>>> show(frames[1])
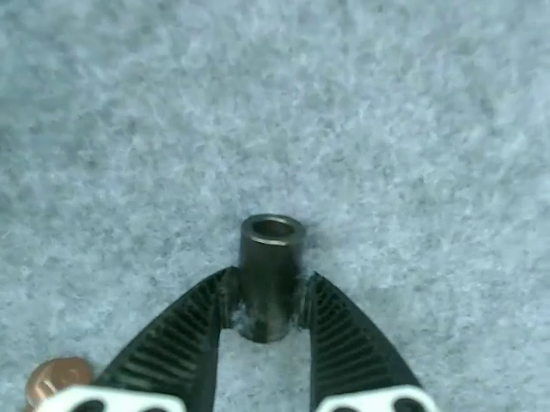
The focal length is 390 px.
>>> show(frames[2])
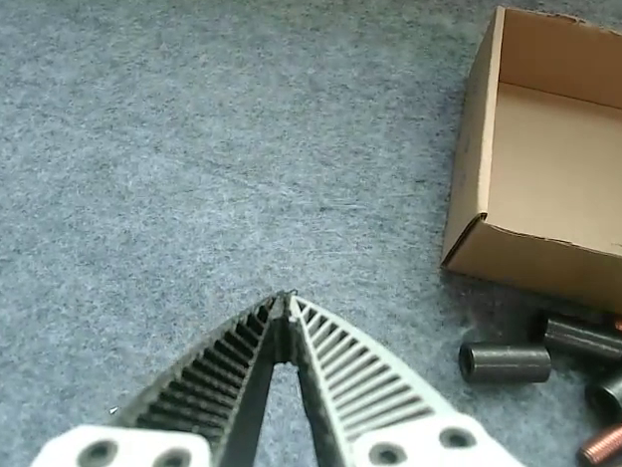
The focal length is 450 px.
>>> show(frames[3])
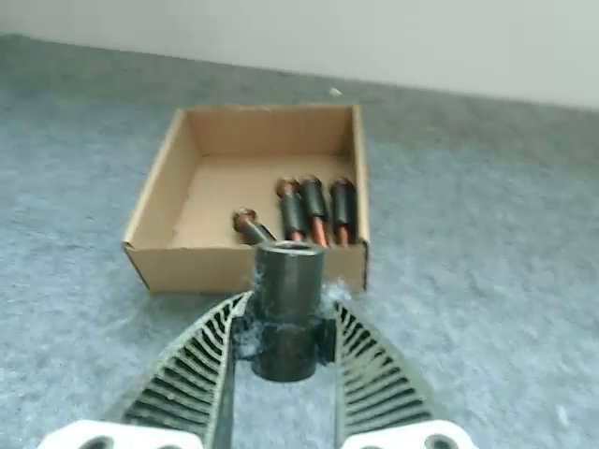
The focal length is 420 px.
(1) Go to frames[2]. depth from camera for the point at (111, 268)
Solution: Approx. 226mm
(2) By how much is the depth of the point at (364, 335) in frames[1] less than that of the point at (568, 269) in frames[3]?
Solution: 191mm
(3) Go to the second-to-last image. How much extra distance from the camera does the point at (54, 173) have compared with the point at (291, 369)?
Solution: Approx. 51mm
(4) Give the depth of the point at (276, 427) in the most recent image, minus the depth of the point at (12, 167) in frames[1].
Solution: 117mm
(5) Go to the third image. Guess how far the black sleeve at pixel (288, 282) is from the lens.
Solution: Approx. 104mm
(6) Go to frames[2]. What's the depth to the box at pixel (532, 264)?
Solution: Approx. 202mm
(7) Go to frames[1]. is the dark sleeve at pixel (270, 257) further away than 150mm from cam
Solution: No
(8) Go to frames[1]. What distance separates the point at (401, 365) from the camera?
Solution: Approx. 86mm
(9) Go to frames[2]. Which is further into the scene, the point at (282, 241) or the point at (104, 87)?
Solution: The point at (104, 87)
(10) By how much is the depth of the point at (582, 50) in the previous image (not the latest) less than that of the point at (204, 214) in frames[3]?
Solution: 75mm
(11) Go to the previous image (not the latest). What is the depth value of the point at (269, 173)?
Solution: Approx. 258mm
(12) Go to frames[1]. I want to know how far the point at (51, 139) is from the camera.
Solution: Approx. 106mm
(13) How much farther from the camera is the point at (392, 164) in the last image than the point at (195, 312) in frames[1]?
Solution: 271mm
